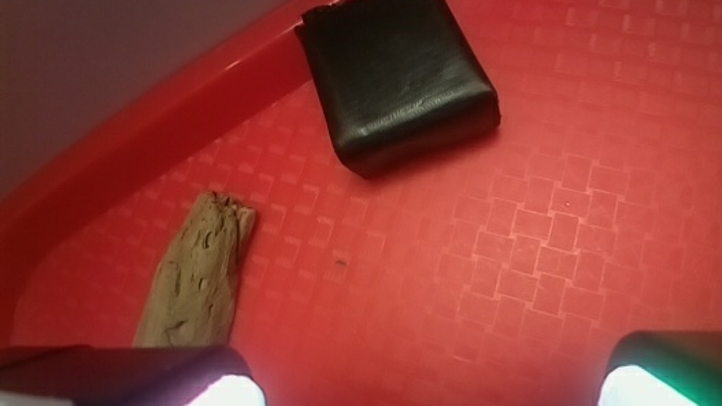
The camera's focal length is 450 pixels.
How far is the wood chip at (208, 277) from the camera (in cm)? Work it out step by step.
Real size ≈ 2.5 cm
Edges: (160, 263), (239, 286)
Size in pixels = √((239 − 160)² + (286 − 263)²) = 82 px
Depth = focal length × real size ÷ size in pixels = 450 × 2.5 ÷ 82 = 13.7 cm
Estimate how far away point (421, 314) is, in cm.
11.9
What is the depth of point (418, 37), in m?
0.119
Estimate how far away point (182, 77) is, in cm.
13.9
